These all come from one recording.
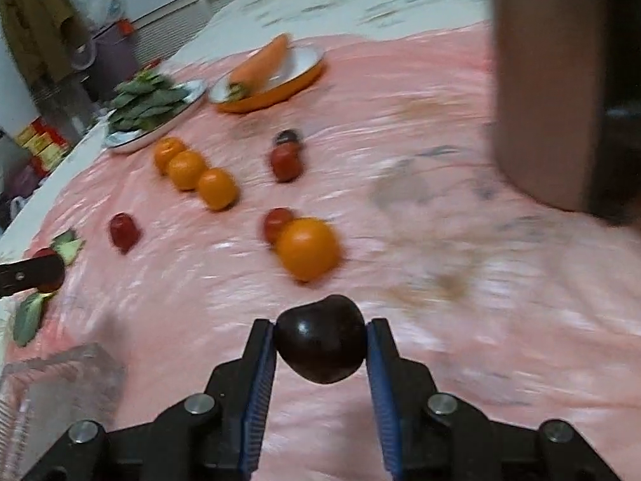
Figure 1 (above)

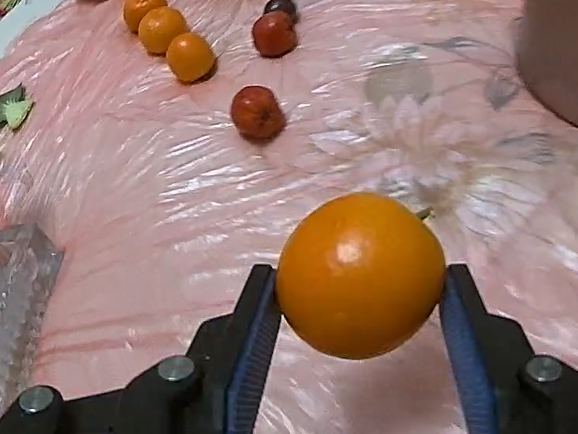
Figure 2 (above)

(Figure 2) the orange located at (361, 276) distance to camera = 10 cm.
